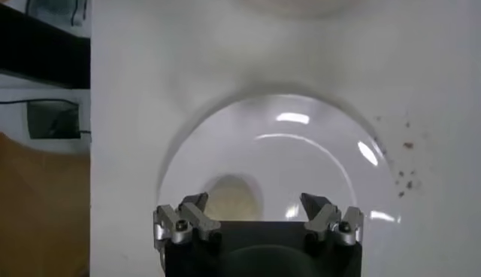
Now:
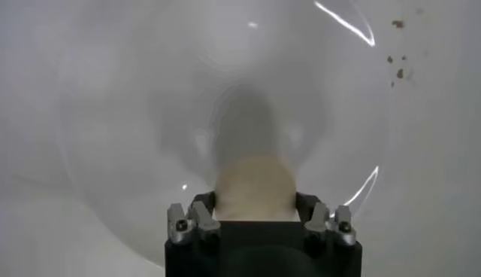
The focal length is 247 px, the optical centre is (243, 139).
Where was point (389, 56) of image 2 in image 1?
[400, 171]
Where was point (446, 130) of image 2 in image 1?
[449, 232]
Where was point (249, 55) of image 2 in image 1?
[290, 170]
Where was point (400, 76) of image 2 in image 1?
[410, 187]
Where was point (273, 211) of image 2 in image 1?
out of view
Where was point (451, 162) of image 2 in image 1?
[454, 259]
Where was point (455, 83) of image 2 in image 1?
[456, 194]
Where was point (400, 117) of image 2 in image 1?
[408, 219]
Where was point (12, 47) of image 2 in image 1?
[127, 160]
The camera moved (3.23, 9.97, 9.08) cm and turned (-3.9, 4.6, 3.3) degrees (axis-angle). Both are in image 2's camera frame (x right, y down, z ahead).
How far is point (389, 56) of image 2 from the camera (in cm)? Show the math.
In image 1: (400, 171)
Lens distortion: small
Corrected for the turn = (400, 171) rotated by (3.9, -4.6, -3.3) degrees = (374, 145)
Parallax in y = 145 − 56 = 89 px
Pixels from centre = 145 − 139 = 6 px
Depth = (focal length × move down − pixels from centre × move ahead) ÷ parallax = (247 × 9.97 − 6 × 9.08) ÷ 89 = (2462.59 − 54.48) ÷ 89 = 2408.11 ÷ 89 = 27.1 cm
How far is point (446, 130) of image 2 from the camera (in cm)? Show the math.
In image 1: (449, 232)
Lens distortion: small
Corrected for the turn = (449, 232) rotated by (3.9, -4.6, -3.3) degrees = (418, 198)
Parallax in y = 198 − 130 = 68 px
Pixels from centre = 198 − 139 = 59 px
Depth = (focal length × move down − pixels from centre × move ahead) ÷ parallax = (247 × 9.97 − 59 × 9.08) ÷ 68 = (2462.59 − 535.72) ÷ 68 = 1926.87 ÷ 68 = 28.3 cm
